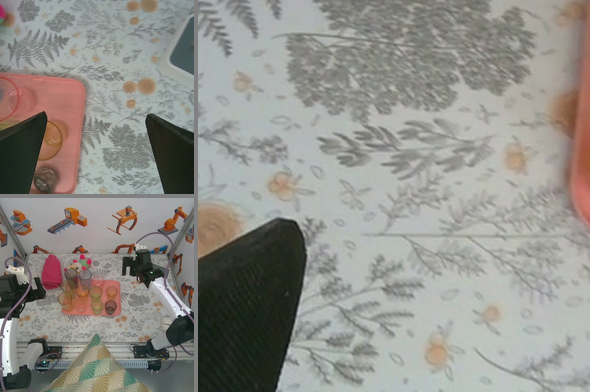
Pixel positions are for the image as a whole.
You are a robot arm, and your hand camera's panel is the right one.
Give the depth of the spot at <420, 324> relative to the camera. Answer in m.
0.403 metres.

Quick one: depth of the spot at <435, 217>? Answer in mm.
402 millimetres.

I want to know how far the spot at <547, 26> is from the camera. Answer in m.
0.398 metres.

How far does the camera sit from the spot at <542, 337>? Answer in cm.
40.3 centimetres.

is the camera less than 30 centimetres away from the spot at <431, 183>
No.

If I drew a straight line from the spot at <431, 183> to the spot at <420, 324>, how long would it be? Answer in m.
0.088 metres.

